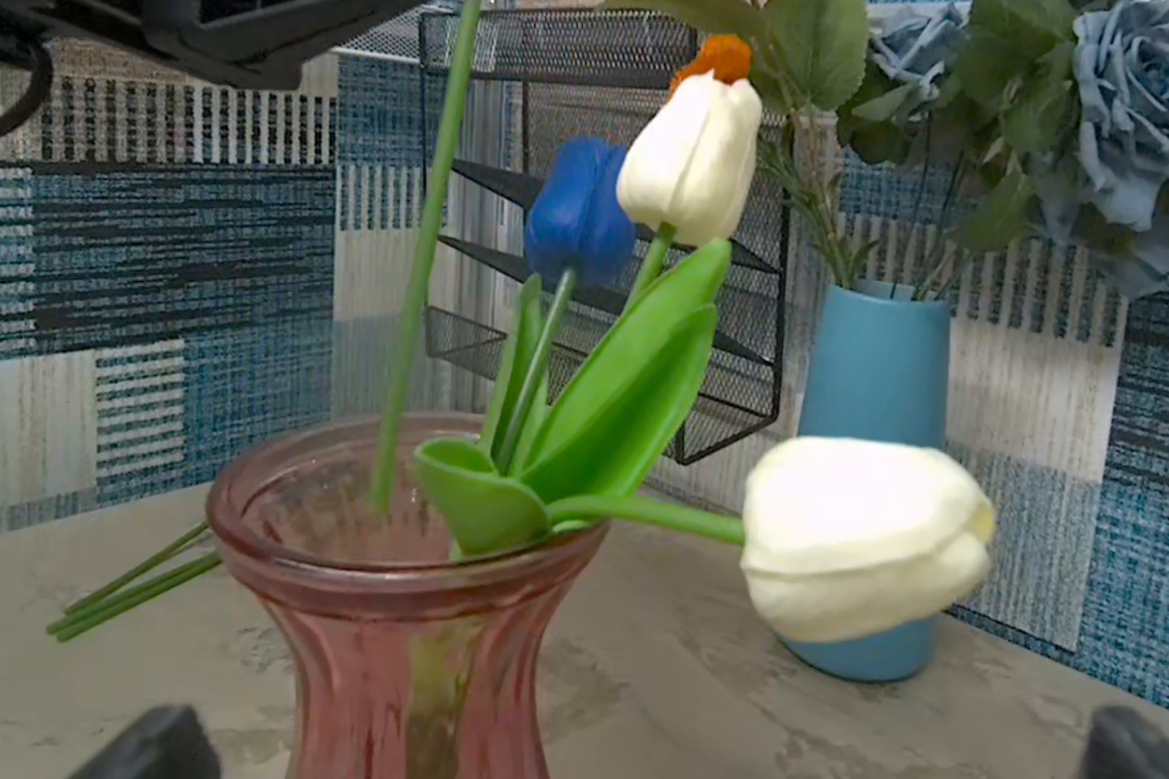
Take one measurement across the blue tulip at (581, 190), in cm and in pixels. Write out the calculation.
Real size: about 4.4 cm
Endpoints: (581, 137), (581, 281)
Size in the image = 281 - 137 = 144 px
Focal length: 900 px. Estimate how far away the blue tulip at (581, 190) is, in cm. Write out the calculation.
Depth = focal length * real size / size in the image = 900 * 4.4 / 144 = 27.5 cm
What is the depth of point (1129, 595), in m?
0.58
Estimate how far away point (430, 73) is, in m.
0.92
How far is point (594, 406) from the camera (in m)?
0.20
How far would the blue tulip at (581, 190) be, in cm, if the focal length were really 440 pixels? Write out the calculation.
Depth = focal length * real size / size in the image = 440 * 4.4 / 144 = 13.4 cm
